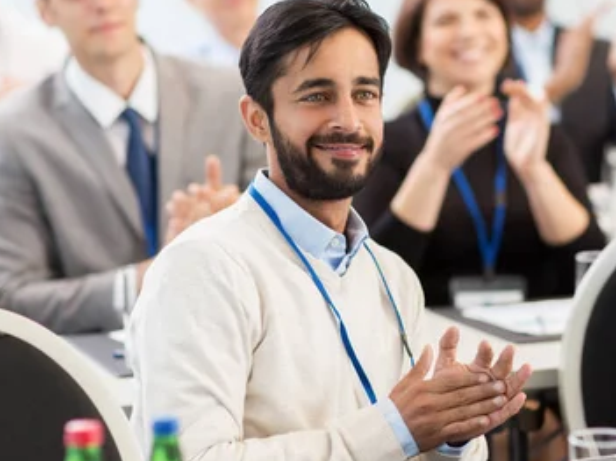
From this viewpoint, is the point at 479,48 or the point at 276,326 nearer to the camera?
the point at 276,326

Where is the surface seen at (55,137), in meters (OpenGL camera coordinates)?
(-0.54, 0.20, -5.74)

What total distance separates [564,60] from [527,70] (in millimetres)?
339

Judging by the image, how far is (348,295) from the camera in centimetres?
373

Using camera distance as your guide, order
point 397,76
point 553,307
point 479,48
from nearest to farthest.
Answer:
point 553,307, point 479,48, point 397,76

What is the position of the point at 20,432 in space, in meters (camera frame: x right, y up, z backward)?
(-0.35, -0.25, -3.27)

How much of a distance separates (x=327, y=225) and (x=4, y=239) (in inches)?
78.6

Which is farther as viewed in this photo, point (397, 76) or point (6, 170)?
point (397, 76)

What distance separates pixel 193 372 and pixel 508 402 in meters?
0.43

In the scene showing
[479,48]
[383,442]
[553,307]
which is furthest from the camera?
[479,48]

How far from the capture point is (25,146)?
18.7 ft

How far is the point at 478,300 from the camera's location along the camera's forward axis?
19.1 ft

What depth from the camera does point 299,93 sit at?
3.71 m

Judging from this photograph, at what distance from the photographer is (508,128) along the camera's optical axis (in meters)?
6.40

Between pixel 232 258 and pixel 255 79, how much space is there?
13.0 inches

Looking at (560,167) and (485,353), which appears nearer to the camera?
(485,353)

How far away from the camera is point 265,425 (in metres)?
3.55

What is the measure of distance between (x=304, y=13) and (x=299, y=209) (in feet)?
0.90

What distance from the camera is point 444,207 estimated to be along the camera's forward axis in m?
6.26

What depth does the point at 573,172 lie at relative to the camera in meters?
6.50

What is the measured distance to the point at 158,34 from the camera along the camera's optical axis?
10.5 m

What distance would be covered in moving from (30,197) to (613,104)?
4574mm

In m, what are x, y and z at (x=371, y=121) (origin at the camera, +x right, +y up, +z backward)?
(0.09, 0.15, -3.76)
